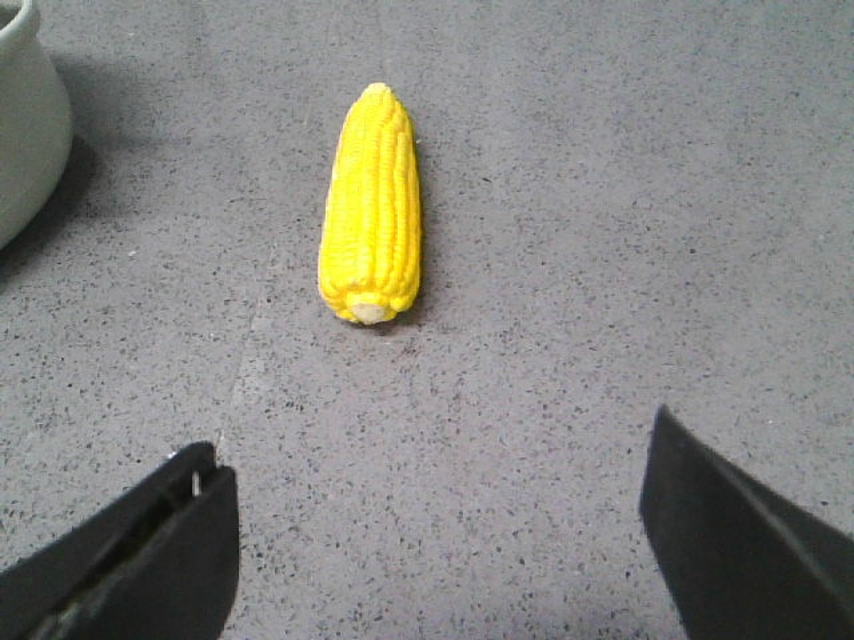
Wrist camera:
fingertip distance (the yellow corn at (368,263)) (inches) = 8.0
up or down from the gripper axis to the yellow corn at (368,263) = down
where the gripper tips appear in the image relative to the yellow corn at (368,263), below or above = below
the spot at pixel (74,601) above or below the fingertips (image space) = below
